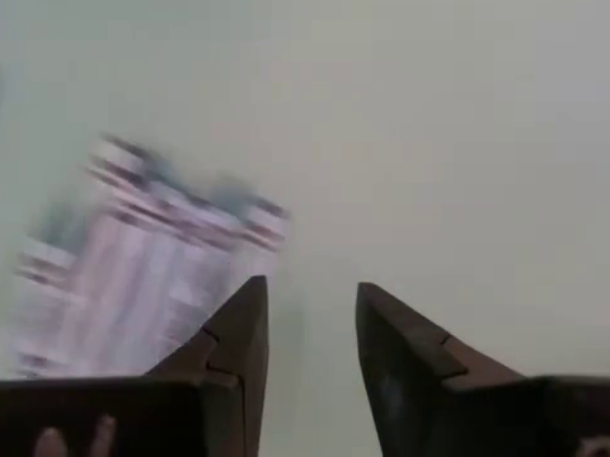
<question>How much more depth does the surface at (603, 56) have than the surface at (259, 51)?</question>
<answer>Along the depth axis, the surface at (603, 56) lies beyond the surface at (259, 51) by 3.7 cm.</answer>
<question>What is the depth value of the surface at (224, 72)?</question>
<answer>The surface at (224, 72) is at a depth of 13.6 cm.</answer>
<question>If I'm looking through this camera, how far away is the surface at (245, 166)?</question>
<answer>Measured from the camera, the surface at (245, 166) is 13.5 cm away.</answer>
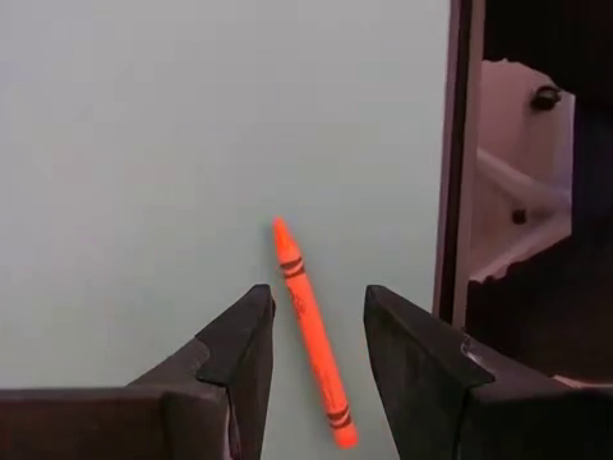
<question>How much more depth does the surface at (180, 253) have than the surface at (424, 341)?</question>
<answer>Along the depth axis, the surface at (180, 253) lies beyond the surface at (424, 341) by 6.0 cm.</answer>
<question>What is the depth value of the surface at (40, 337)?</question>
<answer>The surface at (40, 337) is at a depth of 11.9 cm.</answer>
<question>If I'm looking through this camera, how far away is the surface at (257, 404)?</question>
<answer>Measured from the camera, the surface at (257, 404) is 8.0 cm away.</answer>
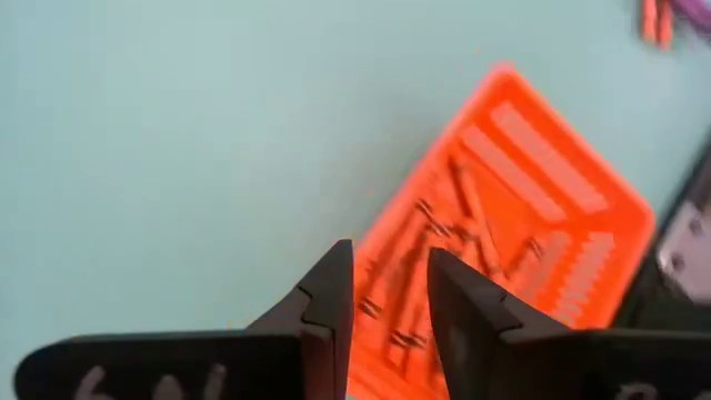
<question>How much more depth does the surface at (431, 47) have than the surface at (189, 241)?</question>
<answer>Along the depth axis, the surface at (431, 47) lies beyond the surface at (189, 241) by 5.8 cm.</answer>
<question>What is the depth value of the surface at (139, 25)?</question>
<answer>The surface at (139, 25) is at a depth of 17.9 cm.</answer>
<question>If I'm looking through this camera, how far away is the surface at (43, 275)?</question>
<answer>Measured from the camera, the surface at (43, 275) is 15.1 cm away.</answer>
